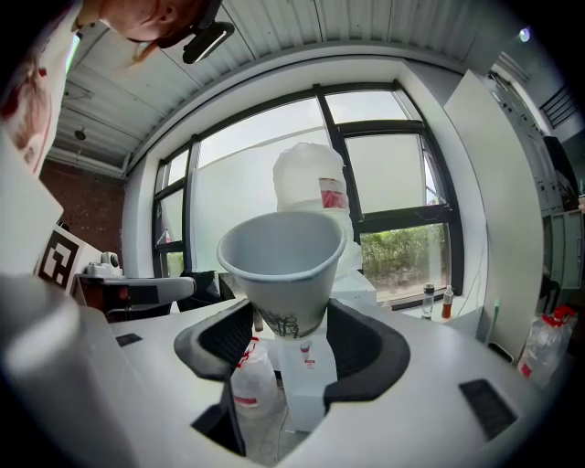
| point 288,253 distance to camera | 4 inches |
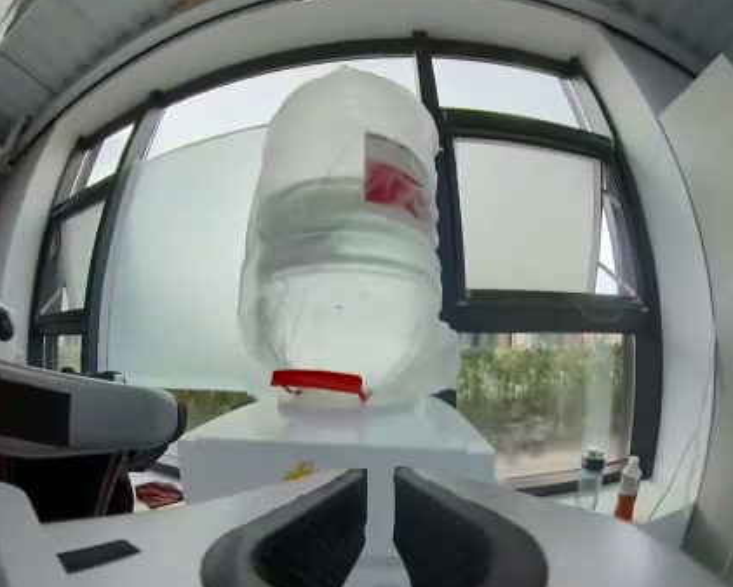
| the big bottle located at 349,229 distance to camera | 11 inches |
